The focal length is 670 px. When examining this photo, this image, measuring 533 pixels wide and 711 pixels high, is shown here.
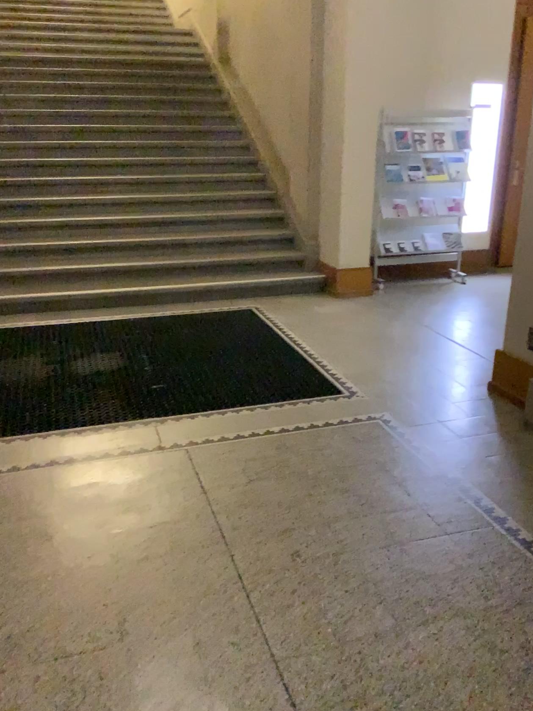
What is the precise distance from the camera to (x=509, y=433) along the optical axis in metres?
3.30

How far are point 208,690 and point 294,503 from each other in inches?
38.7

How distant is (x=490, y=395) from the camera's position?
3.71 metres

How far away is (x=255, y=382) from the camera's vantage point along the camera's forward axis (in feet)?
13.0

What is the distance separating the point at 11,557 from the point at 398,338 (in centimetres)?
314

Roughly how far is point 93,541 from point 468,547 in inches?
53.8

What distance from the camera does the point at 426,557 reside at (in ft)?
7.72

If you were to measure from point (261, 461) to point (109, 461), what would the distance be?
2.28 ft

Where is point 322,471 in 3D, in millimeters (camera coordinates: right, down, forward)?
(247, 512, 2947)

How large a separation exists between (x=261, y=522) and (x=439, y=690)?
96cm

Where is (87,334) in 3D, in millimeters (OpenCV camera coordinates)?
(-1294, -147, 4876)

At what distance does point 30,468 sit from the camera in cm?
301

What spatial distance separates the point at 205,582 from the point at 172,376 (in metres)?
1.98

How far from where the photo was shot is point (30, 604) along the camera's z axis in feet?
7.02

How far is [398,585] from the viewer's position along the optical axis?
2.21 metres

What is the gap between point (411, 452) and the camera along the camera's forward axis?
10.2 ft

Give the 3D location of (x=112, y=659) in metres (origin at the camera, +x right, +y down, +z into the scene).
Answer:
(-0.44, 0.87, 1.91)

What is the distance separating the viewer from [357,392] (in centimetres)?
382
